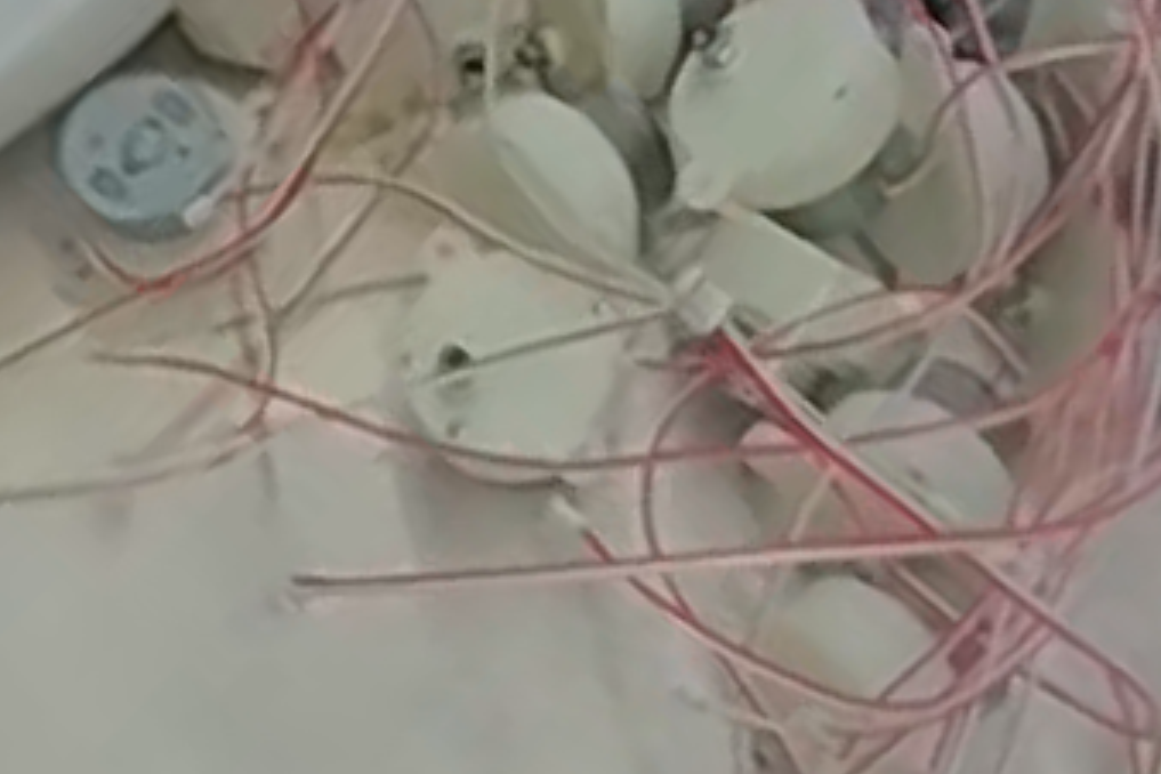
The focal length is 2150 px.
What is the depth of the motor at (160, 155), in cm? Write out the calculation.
Opposite edges: (53, 154), (241, 154)
Actual size ≈ 2.9 cm
Apparent size = 241 − 53 = 188 px
Distance from the camera = focal length × actual size / apparent size = 2150 × 2.9 / 188 = 33.2 cm
